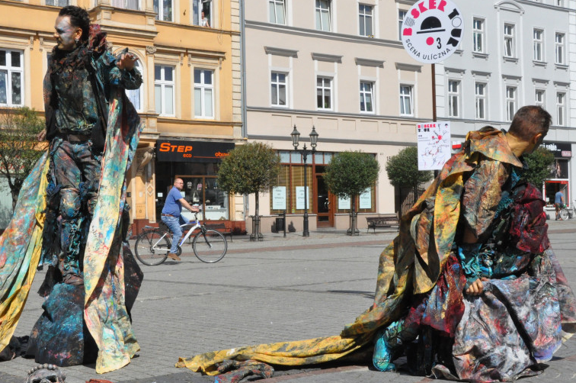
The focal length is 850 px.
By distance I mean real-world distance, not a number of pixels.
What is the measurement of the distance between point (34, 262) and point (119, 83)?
152cm

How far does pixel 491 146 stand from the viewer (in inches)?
214

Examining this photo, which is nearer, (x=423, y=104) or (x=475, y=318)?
(x=475, y=318)

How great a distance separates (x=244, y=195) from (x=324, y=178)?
3.13 meters

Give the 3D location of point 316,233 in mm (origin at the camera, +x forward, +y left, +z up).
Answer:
(32679, -1090, -1616)

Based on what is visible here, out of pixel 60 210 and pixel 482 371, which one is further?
pixel 60 210

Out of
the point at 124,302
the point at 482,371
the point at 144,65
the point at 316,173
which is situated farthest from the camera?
the point at 316,173

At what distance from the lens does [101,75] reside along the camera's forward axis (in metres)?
6.51

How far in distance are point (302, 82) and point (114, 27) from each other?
353 inches

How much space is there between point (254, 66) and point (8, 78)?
32.9ft

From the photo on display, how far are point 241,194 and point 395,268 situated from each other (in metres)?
24.3

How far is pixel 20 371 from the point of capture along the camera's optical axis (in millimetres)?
5869

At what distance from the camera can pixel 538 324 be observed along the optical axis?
5.50 metres

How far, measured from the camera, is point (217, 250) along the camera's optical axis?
708 inches

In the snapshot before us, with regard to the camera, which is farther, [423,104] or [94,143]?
[423,104]

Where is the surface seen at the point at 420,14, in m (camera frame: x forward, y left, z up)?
(9.41, -1.45, 1.94)

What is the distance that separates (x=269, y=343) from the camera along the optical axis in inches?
265

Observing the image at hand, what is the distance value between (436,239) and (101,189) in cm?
250

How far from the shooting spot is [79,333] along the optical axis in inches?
241

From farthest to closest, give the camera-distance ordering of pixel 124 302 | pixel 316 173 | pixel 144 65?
1. pixel 316 173
2. pixel 144 65
3. pixel 124 302

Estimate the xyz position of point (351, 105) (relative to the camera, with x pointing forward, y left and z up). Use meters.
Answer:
(36.81, -2.73, 3.68)

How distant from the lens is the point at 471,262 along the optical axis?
554 centimetres

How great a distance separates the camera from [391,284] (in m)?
5.78
